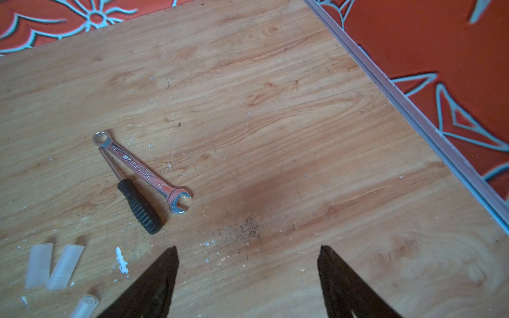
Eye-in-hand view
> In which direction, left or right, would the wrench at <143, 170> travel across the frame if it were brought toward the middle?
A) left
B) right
B
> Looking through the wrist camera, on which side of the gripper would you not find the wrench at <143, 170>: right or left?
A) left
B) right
B
